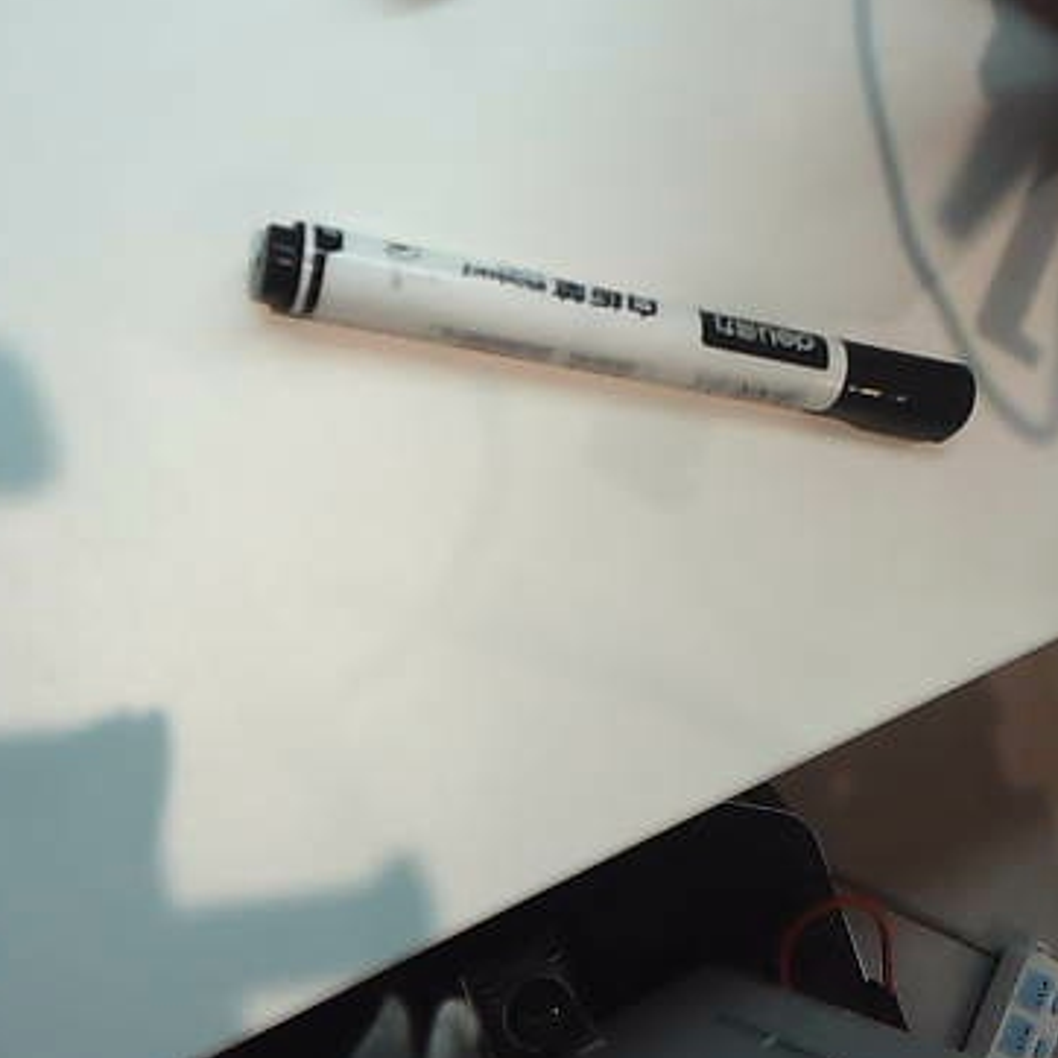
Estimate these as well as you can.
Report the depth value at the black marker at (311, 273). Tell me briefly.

Approximately 8.8 inches.

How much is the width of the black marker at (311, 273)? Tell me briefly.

Just about 0.6 inches.

